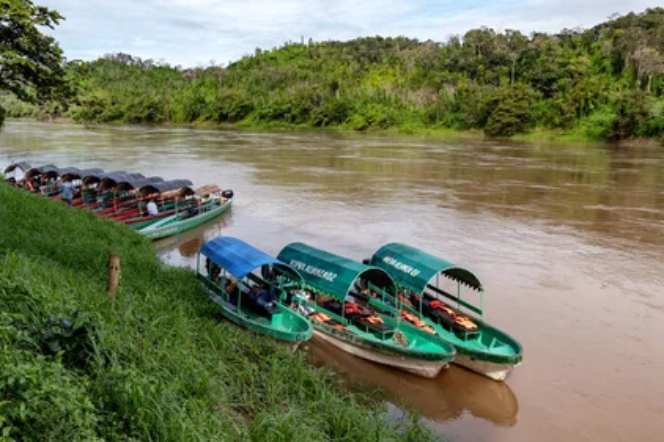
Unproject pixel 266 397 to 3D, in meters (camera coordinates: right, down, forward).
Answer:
(-0.80, 2.14, 6.76)

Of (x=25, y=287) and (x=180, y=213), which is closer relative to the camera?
(x=25, y=287)

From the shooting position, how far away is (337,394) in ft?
25.8

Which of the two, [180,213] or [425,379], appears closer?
[425,379]

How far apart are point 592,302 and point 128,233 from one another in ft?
36.4

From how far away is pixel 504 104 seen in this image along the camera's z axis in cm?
5905

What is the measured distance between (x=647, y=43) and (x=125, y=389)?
242 ft

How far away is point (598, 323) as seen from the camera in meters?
11.8

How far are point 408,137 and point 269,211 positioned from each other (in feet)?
146

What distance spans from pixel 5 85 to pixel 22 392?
45.2 feet

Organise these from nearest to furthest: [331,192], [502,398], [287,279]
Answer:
[502,398] < [287,279] < [331,192]

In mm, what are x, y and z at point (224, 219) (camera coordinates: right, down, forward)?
(-4041, -52, 20985)

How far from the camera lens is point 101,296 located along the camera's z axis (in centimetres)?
742

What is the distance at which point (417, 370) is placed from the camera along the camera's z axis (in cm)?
942

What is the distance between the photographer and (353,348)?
9.84 metres

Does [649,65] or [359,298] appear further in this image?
[649,65]

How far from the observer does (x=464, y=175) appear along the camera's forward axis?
3283 cm

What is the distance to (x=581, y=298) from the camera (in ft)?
43.4

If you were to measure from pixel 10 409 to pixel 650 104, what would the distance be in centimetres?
5693

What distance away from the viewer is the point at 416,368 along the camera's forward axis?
9.41m

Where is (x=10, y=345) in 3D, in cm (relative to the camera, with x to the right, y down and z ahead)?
(-273, 106, 469)

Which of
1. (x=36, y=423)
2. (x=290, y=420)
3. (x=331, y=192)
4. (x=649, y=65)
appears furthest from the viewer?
(x=649, y=65)

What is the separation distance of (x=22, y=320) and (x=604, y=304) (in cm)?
1194
